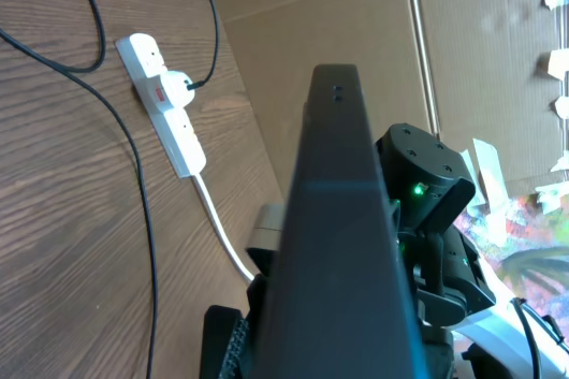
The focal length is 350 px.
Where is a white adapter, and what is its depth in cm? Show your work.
Pixel: (160, 83)
Edges: (139, 33), (202, 167)
Span in pixels = √((202 − 139)² + (167 − 33)²) = 148 px
Real span ≈ 20.3 cm
Depth = focal length × real span ÷ span in pixels = 350 × 20.3 ÷ 148 = 48.0 cm
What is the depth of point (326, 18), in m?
0.81
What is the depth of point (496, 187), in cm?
96.8
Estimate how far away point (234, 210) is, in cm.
68.1
